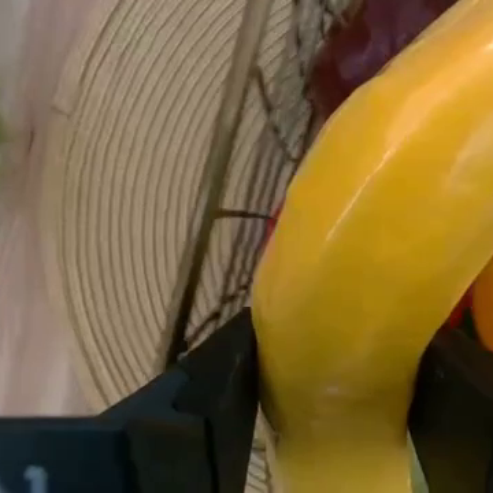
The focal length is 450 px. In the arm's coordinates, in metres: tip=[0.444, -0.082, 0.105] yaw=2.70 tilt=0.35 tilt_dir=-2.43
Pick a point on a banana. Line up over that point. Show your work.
Banana: at (347, 295)
Where the gripper would land: (322, 324)
Gap right in the picture: about -0.003 m
Gap up in the picture: about 0.011 m
Picture right, in the arm's axes = (cos(yaw), sin(yaw)) = (cos(2.70), sin(2.70)) = (-0.904, 0.427)
Picture up, in the arm's axes = (-sin(yaw), cos(yaw)) = (-0.427, -0.904)
Move = gap right * picture right + gap up * picture up = -0.003 * (-0.904, 0.427) + 0.011 * (-0.427, -0.904) = (-0.002, -0.011) m
Goal = tip + move = (0.444, -0.082) + (-0.002, -0.011) = (0.442, -0.093) m
Distance to move = sqrt((-0.002)^2 + (-0.011)^2) = 0.011 m
Lined up before moving (within 0.02 m)? 0.011 < 0.02, so yes
